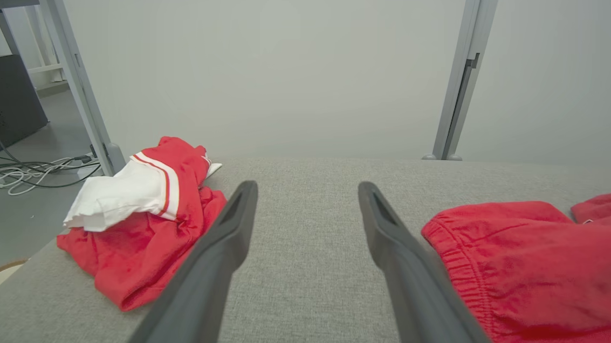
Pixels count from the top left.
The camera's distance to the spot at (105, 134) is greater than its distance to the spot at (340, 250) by 57.8 cm.
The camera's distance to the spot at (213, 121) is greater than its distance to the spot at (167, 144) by 38.7 cm.
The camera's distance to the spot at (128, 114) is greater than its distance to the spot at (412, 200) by 46.3 cm.
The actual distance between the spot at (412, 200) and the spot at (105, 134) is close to 92.1 cm.
